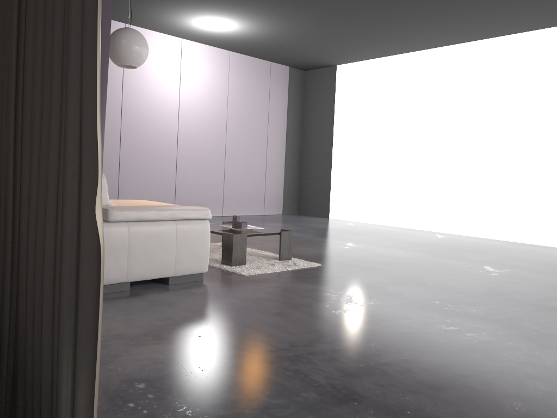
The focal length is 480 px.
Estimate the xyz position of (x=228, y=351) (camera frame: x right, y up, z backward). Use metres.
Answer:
(-0.22, -0.74, -2.14)

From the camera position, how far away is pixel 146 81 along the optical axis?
7.64 m

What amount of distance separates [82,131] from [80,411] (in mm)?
564

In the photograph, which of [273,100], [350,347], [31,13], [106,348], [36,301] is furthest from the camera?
[273,100]

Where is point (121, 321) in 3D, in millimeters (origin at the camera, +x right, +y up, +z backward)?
(-810, -703, -2477)

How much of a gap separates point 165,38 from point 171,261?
5.51 m

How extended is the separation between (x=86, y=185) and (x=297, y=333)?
1714mm

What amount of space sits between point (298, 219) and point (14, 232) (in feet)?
25.1

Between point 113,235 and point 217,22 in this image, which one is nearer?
point 113,235

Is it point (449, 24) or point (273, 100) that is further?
point (273, 100)

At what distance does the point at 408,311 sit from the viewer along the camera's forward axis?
2949 millimetres

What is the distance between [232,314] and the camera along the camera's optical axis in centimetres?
270

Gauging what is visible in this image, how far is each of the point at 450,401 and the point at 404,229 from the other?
641 cm

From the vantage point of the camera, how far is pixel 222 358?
2047mm

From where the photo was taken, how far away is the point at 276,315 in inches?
107

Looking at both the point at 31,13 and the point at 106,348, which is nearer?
the point at 31,13

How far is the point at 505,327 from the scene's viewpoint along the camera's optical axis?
2702 mm

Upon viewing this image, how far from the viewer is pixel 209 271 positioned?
3.83 meters

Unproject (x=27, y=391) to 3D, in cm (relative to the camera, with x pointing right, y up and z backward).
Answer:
(-64, -52, -122)

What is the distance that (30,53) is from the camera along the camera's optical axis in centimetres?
130

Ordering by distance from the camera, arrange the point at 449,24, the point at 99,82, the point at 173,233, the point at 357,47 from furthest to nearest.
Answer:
the point at 357,47
the point at 449,24
the point at 173,233
the point at 99,82

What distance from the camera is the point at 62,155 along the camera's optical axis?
3.64ft

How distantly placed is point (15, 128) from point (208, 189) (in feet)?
23.4
